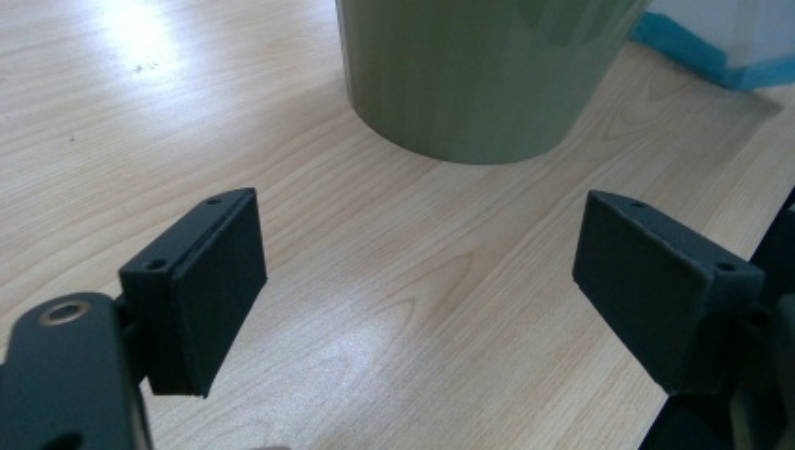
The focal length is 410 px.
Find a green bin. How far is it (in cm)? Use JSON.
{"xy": [475, 72], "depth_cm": 19.6}
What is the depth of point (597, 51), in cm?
20.0
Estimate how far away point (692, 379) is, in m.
0.074
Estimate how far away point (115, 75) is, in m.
0.279
